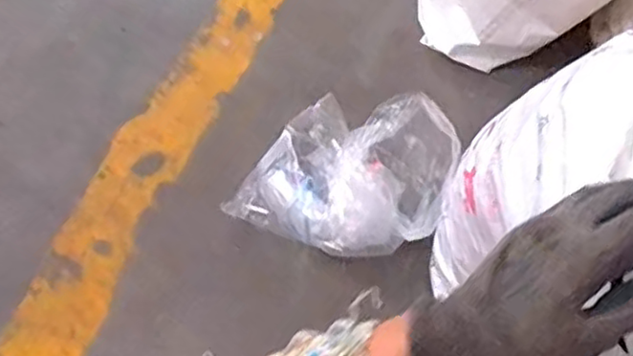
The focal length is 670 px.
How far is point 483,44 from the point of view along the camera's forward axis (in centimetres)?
125.2

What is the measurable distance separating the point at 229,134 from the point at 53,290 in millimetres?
403

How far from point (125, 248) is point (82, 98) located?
0.428 m

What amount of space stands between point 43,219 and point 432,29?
0.854m

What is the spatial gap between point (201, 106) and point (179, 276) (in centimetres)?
33.4

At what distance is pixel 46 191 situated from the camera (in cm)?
133.7

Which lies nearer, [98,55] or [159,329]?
[159,329]

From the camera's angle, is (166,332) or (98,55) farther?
(98,55)

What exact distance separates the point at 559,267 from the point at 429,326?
0.077 m

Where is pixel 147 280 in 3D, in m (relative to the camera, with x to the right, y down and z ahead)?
(-0.278, 0.169, 1.101)

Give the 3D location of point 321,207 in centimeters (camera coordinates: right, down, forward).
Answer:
(0.8, 4.6, 106.5)

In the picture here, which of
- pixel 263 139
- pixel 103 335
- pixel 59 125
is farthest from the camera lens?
pixel 59 125

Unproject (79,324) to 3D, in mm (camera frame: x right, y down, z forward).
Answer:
(-373, 232, 1056)

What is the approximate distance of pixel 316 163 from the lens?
1.119m

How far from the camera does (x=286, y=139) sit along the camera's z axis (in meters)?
1.134

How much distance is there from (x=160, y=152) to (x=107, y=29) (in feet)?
1.248

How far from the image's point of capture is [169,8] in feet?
4.807

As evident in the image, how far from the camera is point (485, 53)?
1274 millimetres

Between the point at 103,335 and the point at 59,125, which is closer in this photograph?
the point at 103,335

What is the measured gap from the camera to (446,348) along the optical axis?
14.03 inches

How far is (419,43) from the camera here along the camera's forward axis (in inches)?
53.00

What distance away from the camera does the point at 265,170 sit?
1.123 m

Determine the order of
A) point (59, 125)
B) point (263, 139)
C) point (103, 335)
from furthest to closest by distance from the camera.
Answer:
point (59, 125), point (263, 139), point (103, 335)
